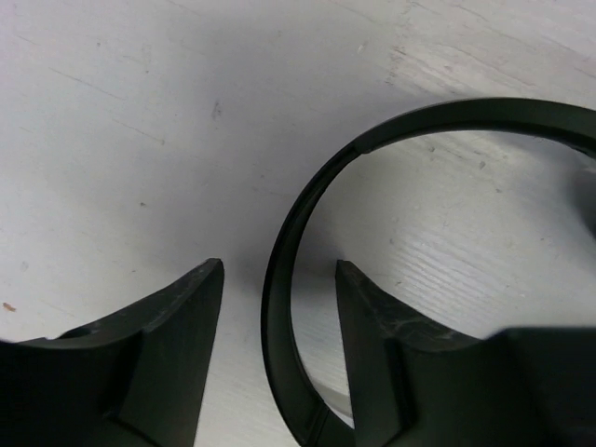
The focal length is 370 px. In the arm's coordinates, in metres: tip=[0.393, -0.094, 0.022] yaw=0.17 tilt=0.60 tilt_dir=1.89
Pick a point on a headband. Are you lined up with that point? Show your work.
Headband: at (277, 308)
Going straight down, the gripper lands at: (278, 267)
Error right in the picture ≈ 0.000 m
Error up in the picture ≈ -0.020 m
Picture right, in the arm's axes = (cos(yaw), sin(yaw)) = (cos(0.17), sin(0.17)) = (0.986, 0.169)
Picture up, in the arm's axes = (-sin(yaw), cos(yaw)) = (-0.169, 0.986)
Move = error right · picture right + error up · picture up = 0.000 · (0.986, 0.169) + (-0.020) · (-0.169, 0.986) = (0.003, -0.020) m
New position = tip + move = (0.393, -0.094) + (0.003, -0.020) = (0.396, -0.114) m
Length of the move = √(0.003² + (-0.020)²) = 0.02022 m
Lined up (within 0.02 m)? 0.02022 ≥ 0.02, so no
